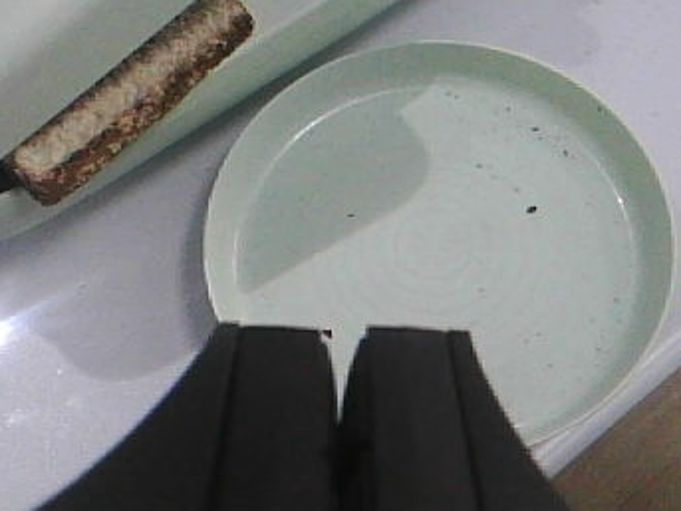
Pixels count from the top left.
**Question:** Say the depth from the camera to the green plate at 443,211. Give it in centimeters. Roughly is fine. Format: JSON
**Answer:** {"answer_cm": 41}

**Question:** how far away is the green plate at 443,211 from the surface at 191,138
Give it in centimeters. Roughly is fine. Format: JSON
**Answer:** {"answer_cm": 12}

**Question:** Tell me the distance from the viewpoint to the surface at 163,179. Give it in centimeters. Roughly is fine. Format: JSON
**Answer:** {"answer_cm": 43}

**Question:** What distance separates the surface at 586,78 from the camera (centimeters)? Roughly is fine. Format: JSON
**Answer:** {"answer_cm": 44}

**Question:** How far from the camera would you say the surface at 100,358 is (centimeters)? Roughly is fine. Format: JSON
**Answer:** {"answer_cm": 39}

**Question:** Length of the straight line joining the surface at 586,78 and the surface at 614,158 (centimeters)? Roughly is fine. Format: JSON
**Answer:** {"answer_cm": 5}

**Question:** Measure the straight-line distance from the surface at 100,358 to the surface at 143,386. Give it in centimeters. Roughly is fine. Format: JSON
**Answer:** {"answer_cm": 2}

